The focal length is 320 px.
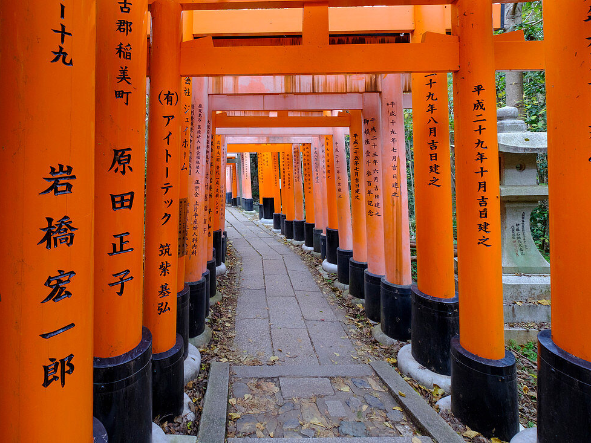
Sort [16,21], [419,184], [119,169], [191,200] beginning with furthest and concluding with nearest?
[191,200], [419,184], [119,169], [16,21]

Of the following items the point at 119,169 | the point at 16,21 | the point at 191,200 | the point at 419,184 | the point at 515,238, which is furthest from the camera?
the point at 515,238

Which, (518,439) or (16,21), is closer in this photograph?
(16,21)

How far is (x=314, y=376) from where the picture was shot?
3.73 meters

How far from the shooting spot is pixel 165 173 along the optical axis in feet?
9.12

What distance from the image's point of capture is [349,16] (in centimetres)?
406

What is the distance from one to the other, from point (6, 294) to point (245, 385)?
111 inches

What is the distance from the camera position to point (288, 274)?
8.43 m

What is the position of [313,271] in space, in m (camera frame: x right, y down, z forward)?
(0.49, 1.38, 8.92)

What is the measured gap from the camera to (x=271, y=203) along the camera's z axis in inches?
707

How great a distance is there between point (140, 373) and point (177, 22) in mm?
2862

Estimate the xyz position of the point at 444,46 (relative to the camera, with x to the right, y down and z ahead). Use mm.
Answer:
(1315, -1555, 2906)

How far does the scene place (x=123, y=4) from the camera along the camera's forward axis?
2.10m

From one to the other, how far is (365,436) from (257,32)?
4.50m

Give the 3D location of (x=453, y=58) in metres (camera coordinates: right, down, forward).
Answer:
(1.40, -1.45, 2.91)

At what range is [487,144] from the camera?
284 centimetres

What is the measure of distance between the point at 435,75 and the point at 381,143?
4.66 ft

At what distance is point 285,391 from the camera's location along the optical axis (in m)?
3.43

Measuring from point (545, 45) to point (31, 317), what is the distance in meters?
3.30

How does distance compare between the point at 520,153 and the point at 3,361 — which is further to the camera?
the point at 520,153

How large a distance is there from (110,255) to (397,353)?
12.5 feet

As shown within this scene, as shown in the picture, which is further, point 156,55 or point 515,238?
point 515,238

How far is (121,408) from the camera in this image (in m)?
2.08
